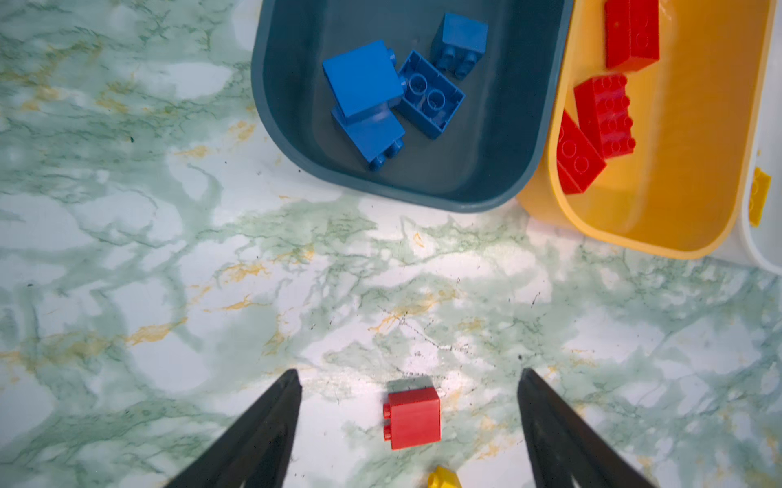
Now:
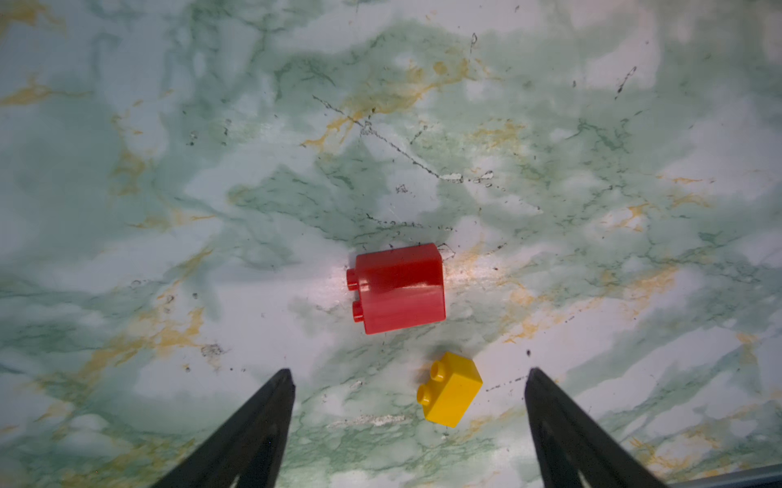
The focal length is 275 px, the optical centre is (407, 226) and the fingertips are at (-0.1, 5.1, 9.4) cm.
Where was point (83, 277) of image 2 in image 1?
[227, 404]
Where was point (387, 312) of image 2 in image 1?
[406, 433]
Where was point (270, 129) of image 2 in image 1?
[352, 321]
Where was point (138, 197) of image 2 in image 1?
[275, 356]
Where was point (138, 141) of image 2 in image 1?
[285, 327]
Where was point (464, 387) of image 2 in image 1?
out of view
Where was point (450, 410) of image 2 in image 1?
out of view
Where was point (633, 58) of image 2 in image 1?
[538, 288]
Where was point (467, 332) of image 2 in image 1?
[453, 450]
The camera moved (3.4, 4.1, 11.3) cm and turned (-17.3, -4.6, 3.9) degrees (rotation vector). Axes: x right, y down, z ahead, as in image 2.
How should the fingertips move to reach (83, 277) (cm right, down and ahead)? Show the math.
Same point in image 1: (227, 404)
Lens distortion: small
Without the rotation = (227, 404) rotated by (17.3, 4.6, -3.9) degrees = (285, 307)
Parallax in x = 285 - 83 = 202 px
Pixels from centre = 285 - 407 = -122 px
Depth = (focal length * move right - pixels from centre * move ahead) / parallax = (275 * 3.4 - (-122) * 11.3) / 202 = (935 - (-1378.6)) / 202 = 2313.6 / 202 = 11.5 cm
Right of the camera = (x - centre x) * depth / focal length = (83 - 407) * 11.5 / 275 = -13.5 cm
Down from the camera = (y - centre y) * depth / focal length = (277 - 226) * 11.5 / 275 = 2.1 cm
From the fingertips = (right, down, depth) - fingertips = (-13.5, 2.1, 11.5) - (-0.1, 5.1, 9.4) = (-13.4, -3.0, 2.1) cm
Between the fingers? no
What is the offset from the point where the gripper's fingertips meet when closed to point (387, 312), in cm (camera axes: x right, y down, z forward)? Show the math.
Same point in image 1: (406, 433)
Lens distortion: small
Without the rotation = (406, 433) rotated by (17.3, 4.6, -3.9) degrees = (436, 324)
Parallax in x = 436 - 387 = 49 px
Pixels from centre = 436 - 407 = 29 px
Depth = (focal length * move right - pixels from centre * move ahead) / parallax = (275 * 3.4 - 29 * 11.3) / 49 = (935 - 327.7) / 49 = 607.3 / 49 = 12.4 cm
Right of the camera ~ -0.9 cm
Down from the camera ~ 3.6 cm
From the fingertips = (right, down, depth) - fingertips = (-0.9, 3.6, 12.4) - (-0.1, 5.1, 9.4) = (-0.8, -1.5, 3.0) cm
Between the fingers? no
